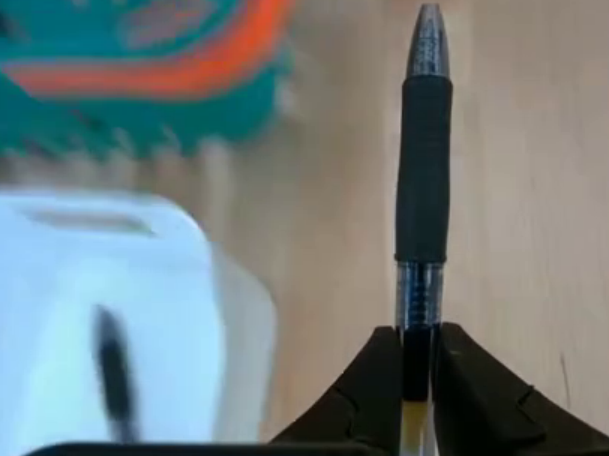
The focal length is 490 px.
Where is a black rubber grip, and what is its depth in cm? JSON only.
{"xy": [425, 92], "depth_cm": 9.0}
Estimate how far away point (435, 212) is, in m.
0.089
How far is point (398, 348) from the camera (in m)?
0.091
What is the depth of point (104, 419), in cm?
22.5
